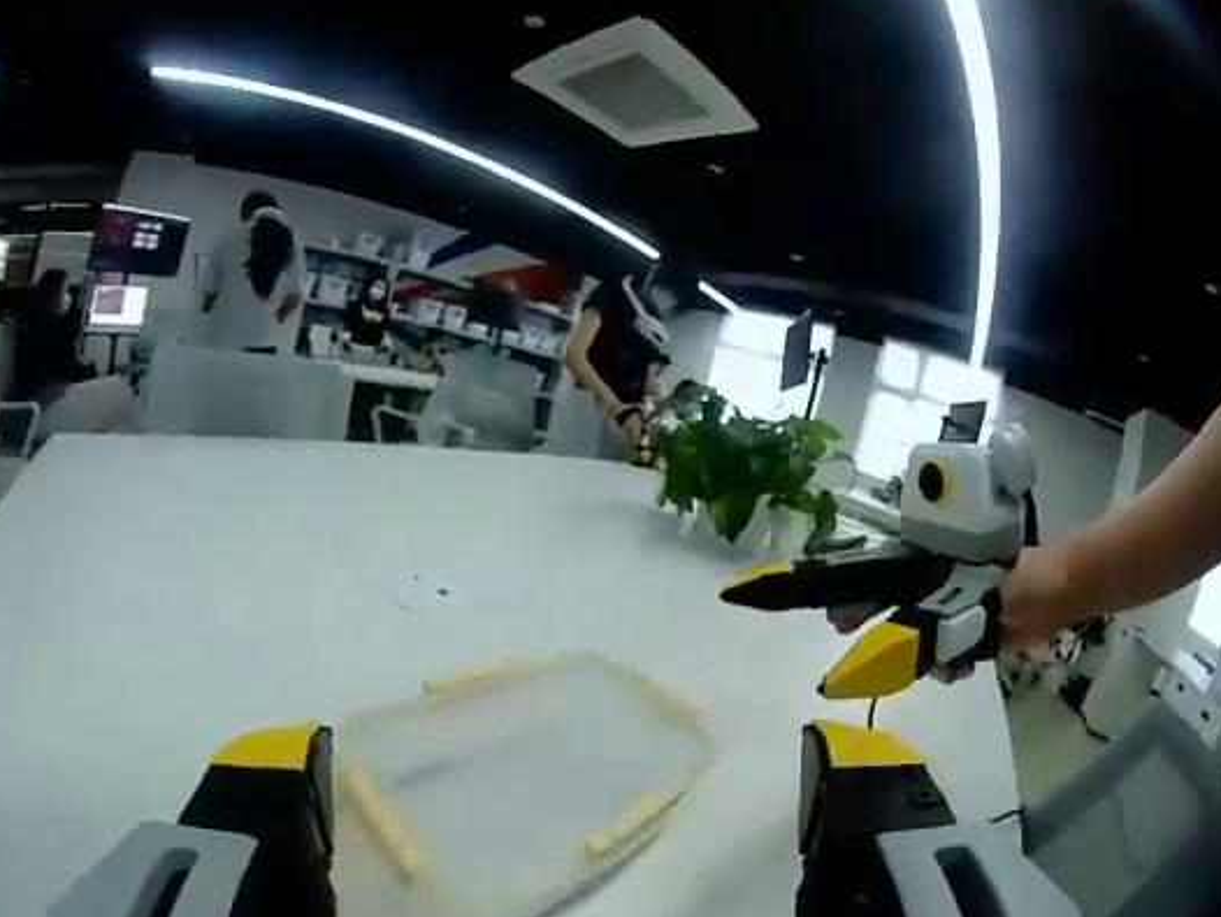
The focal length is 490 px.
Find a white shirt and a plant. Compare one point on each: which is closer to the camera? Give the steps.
White shirt: at (240, 319), depth ≈ 171.2 cm
Plant: at (730, 460), depth ≈ 77.7 cm
Compare the depths: 77.7 < 171.2
Answer: plant
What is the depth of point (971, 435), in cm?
223.8
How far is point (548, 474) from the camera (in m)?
1.11
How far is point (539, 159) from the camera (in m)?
3.23
